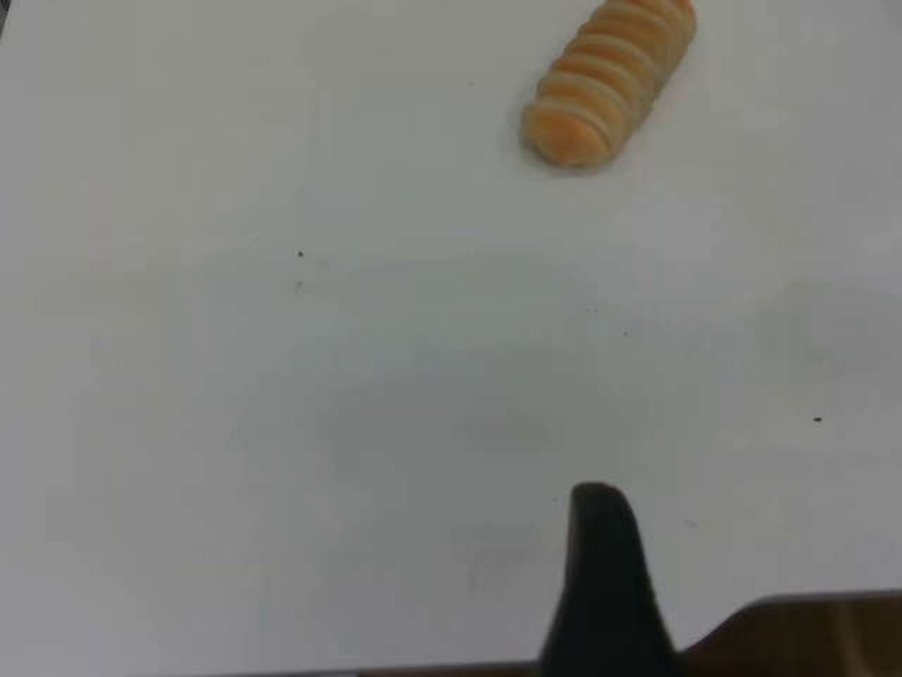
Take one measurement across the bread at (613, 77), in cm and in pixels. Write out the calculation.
Physical size ≈ 6.3 cm
Endpoints: (569, 44), (651, 106)
Size in pixels = √((651 - 569)² + (106 - 44)²) = 103 px
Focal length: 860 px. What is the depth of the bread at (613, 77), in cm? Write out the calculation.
Depth = focal length · physical size / size in pixels = 860 · 6.3 / 103 = 52.6 cm
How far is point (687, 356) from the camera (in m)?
0.47
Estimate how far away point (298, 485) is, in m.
0.44
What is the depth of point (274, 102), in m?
0.56
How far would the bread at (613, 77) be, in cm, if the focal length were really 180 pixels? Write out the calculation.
Depth = focal length · physical size / size in pixels = 180 · 6.3 / 103 = 11.0 cm
